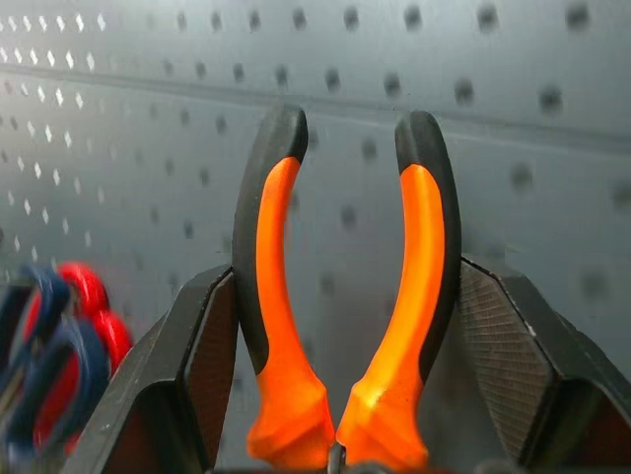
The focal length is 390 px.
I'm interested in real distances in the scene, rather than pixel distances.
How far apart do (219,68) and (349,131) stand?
0.07 m

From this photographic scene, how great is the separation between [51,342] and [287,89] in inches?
6.10

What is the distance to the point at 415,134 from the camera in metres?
0.09

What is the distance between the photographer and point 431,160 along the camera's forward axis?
0.290ft

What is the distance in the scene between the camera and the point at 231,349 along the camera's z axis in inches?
3.29

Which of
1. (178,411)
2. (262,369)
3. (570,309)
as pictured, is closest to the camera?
(178,411)

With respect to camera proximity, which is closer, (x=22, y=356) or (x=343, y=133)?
(x=343, y=133)

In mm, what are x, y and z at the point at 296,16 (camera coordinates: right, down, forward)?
(-6, -91, 160)

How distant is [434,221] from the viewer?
86 mm

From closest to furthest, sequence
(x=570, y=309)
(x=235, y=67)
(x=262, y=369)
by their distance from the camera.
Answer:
1. (x=262, y=369)
2. (x=570, y=309)
3. (x=235, y=67)

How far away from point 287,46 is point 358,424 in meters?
0.14

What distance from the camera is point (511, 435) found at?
0.07 metres

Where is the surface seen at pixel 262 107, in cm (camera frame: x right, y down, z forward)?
(-2.0, -5.5, 16.3)

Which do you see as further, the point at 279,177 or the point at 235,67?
the point at 235,67

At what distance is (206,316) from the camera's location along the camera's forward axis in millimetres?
72

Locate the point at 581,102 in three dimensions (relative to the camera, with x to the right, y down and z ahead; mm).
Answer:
(79, -39, 112)

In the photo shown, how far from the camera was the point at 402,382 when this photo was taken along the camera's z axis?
0.08m

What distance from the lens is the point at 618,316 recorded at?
0.341ft

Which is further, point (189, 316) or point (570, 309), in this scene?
point (570, 309)

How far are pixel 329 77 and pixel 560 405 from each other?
130 millimetres

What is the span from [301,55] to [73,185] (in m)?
0.15

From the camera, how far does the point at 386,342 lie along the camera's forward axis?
3.33 inches
